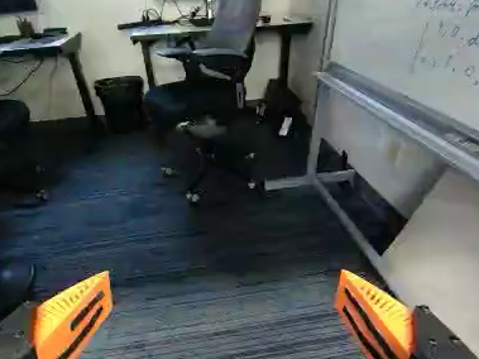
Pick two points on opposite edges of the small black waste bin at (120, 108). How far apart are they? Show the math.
Physical span: about 42.4 cm
Opposite edges: (117, 77), (123, 131)
Span in pixels = sqrt((123 - 117)^2 + (131 - 77)^2) = 54 px
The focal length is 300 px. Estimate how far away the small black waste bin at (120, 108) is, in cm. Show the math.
Distance = focal length * physical span / span in pixels = 300 * 42.4 / 54 = 235.6 cm
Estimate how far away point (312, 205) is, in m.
1.67
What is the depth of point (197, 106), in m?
1.50
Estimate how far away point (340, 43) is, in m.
1.21
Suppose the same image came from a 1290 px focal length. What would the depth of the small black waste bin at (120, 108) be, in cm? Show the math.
Distance = focal length * physical span / span in pixels = 1290 * 42.4 / 54 = 1012.9 cm
